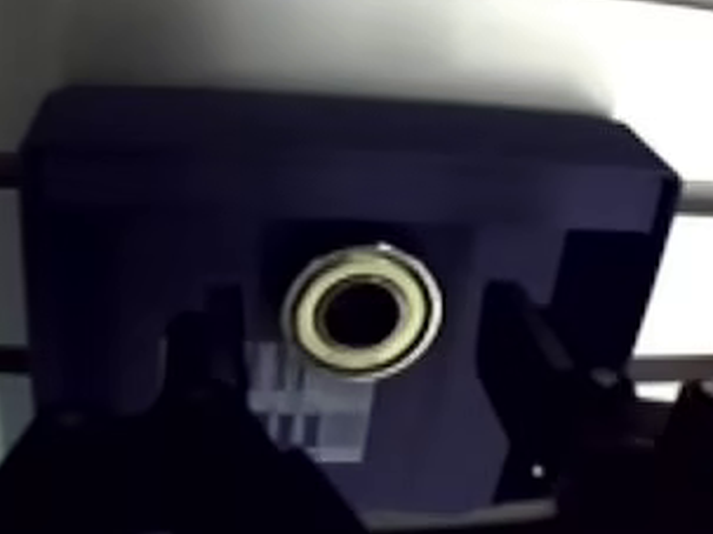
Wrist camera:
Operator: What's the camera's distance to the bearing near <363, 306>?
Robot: 18.6 cm
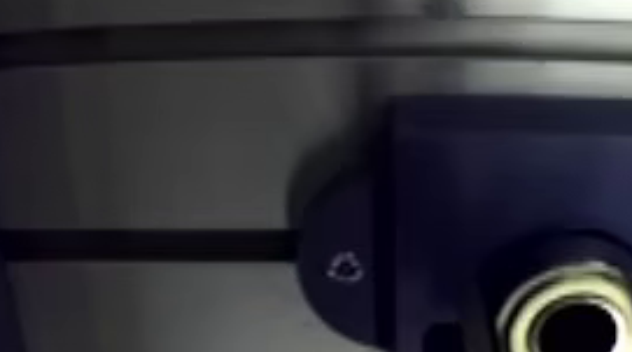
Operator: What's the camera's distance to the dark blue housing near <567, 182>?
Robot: 17.1 cm
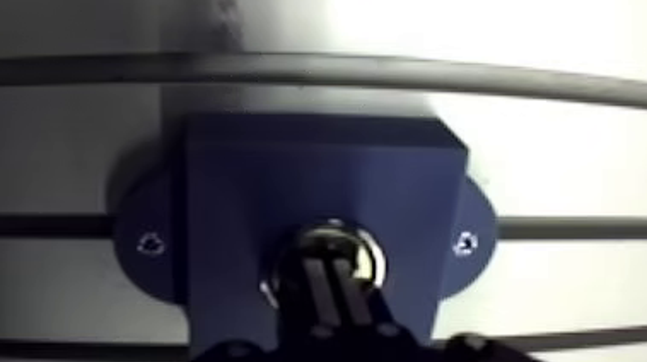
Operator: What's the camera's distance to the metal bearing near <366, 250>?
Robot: 17.6 cm
